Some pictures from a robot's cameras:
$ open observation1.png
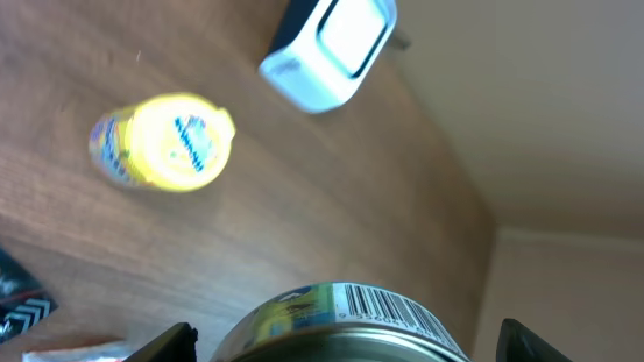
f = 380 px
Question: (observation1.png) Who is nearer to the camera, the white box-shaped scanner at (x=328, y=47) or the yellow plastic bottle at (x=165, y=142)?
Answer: The yellow plastic bottle.

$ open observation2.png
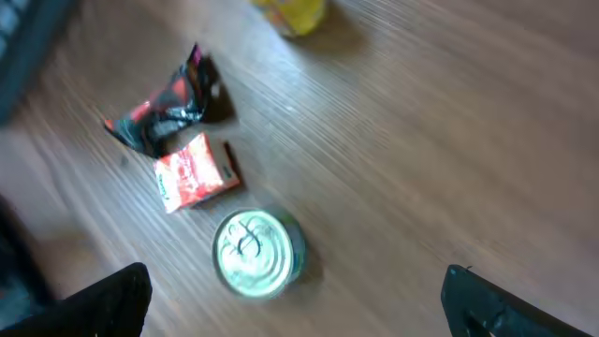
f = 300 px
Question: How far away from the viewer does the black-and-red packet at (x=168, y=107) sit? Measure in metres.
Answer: 0.296 m.

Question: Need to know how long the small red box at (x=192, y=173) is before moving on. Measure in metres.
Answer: 0.076 m.

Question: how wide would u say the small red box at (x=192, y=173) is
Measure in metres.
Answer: 0.054 m.

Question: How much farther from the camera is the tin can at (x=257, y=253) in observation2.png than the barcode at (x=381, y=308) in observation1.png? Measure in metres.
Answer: 0.154 m.

